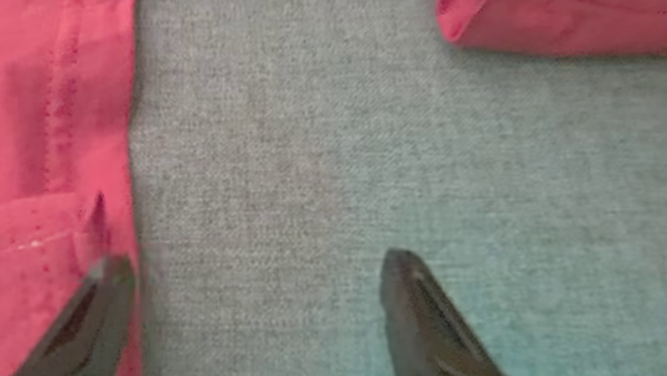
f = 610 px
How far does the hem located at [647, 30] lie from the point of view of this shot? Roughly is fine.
about 5 inches
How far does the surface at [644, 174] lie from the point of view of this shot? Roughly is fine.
about 5 inches
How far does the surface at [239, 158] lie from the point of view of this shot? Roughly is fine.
about 5 inches
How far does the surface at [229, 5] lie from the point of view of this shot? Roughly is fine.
about 6 inches
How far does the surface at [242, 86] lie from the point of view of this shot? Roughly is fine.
about 5 inches
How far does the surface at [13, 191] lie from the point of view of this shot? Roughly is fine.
about 4 inches
